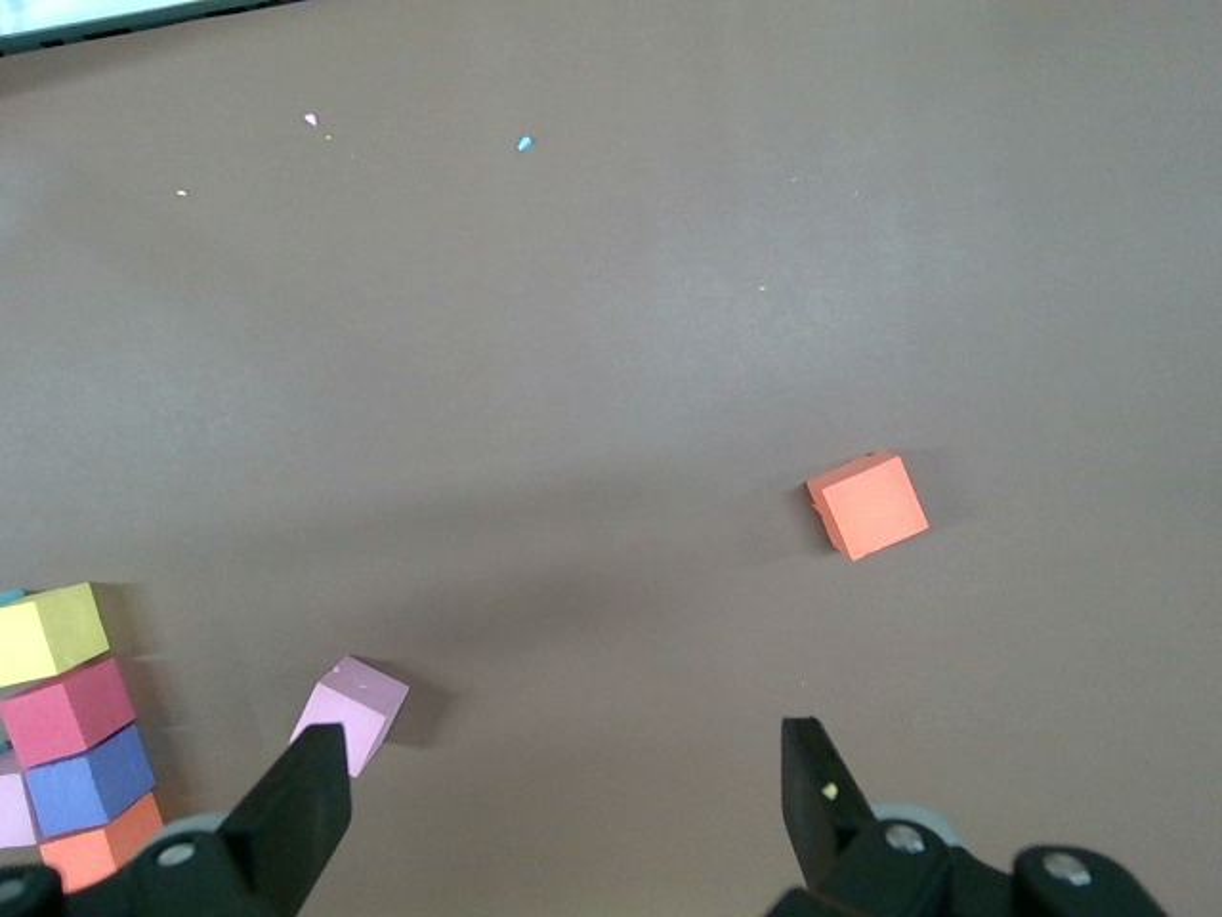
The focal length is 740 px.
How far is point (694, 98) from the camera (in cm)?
57.5
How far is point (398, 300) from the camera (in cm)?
60.6
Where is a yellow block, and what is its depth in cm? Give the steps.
Location: (52, 631)
Edges: (37, 594), (56, 673)
Span in the image = sqrt((56 - 37)^2 + (673 - 594)^2) = 81 px
Physical span: about 6.6 cm
Distance from the camera = focal length * physical span / span in the image = 740 * 6.6 / 81 = 60.3 cm
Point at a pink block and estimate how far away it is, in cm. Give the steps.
Location: (358, 698)
Edges: (312, 696), (385, 734)
Span in the image = sqrt((385 - 312)^2 + (734 - 696)^2) = 82 px
Physical span: about 6.5 cm
Distance from the camera = focal length * physical span / span in the image = 740 * 6.5 / 82 = 58.7 cm
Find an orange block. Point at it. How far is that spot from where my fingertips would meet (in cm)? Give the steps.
Where the fingertips would meet: at (566, 730), depth: about 16.4 cm
Orange block: at (867, 505), depth: about 54.1 cm
Forward = object depth - fingertip depth = 54.1 - 16.4 = 37.7 cm
Right of the fingertips: about 19.6 cm
Down from the fingertips: about -2.8 cm
Total distance = sqrt(forward^2 + right^2 + down^2) = sqrt(37.7^2 + 19.6^2 + (-2.8)^2) = 42.6 cm
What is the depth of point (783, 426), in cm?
59.8
